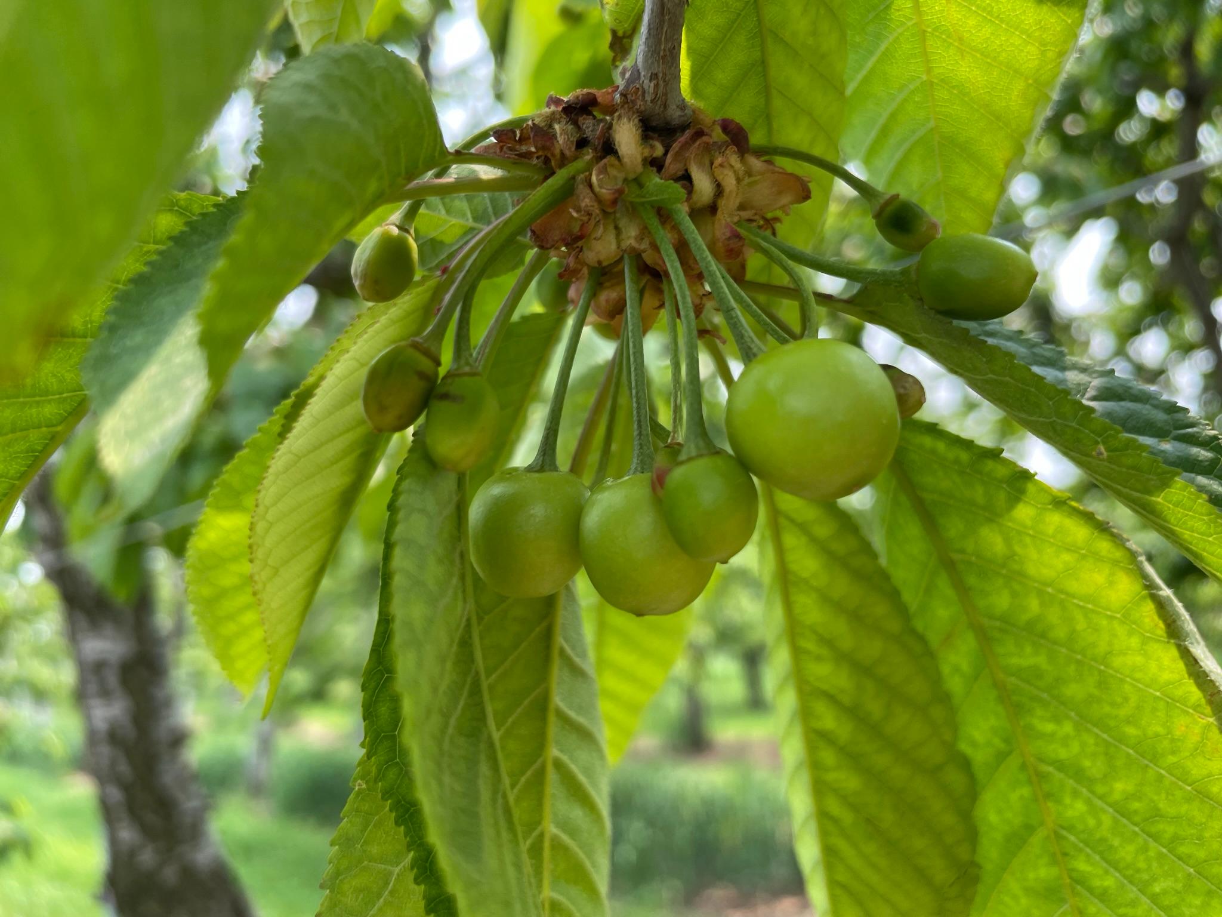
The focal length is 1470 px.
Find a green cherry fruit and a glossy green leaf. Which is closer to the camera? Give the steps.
Green cherry fruit: pixel (814, 418), depth ≈ 11.6 cm
Glossy green leaf: pixel (320, 478), depth ≈ 14.3 cm
Compare the depths: 11.6 < 14.3
Closer to the camera: green cherry fruit
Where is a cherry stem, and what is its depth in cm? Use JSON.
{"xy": [690, 339], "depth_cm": 13.0}
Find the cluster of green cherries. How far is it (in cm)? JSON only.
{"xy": [696, 479], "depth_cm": 12.1}
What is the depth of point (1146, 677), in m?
0.149
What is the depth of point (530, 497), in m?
0.131
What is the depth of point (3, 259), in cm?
7.8
